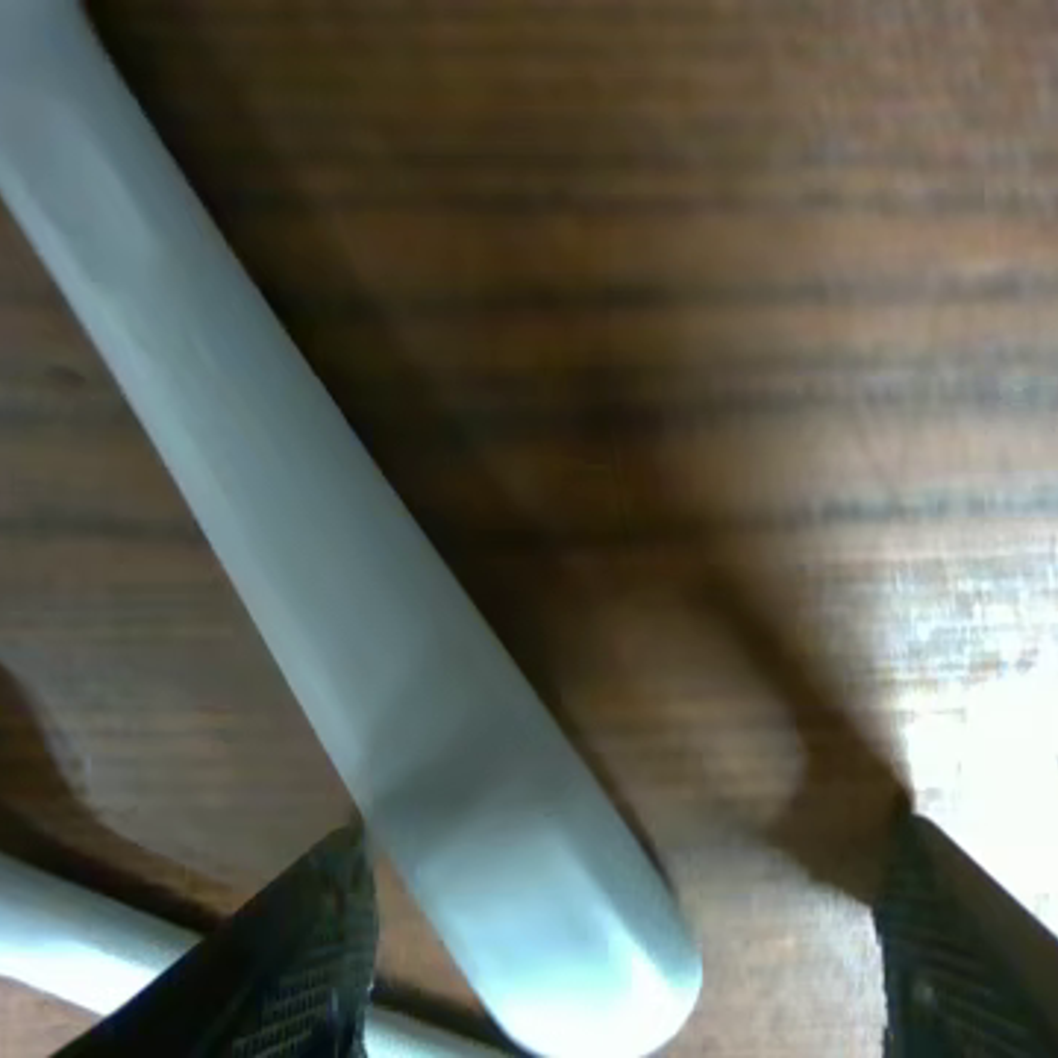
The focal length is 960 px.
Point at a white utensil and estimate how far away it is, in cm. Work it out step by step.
Pixel: (501, 833)
Edge pixels: (211, 539), (357, 441)
Size in pixels = sqrt((357 - 211)**2 + (539 - 441)**2) = 176 px
Real size ~ 1.5 cm
Depth = focal length * real size / size in pixels = 960 * 1.5 / 176 = 8.2 cm
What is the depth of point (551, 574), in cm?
8.6
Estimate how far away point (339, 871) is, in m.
0.085
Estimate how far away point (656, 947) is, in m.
0.093
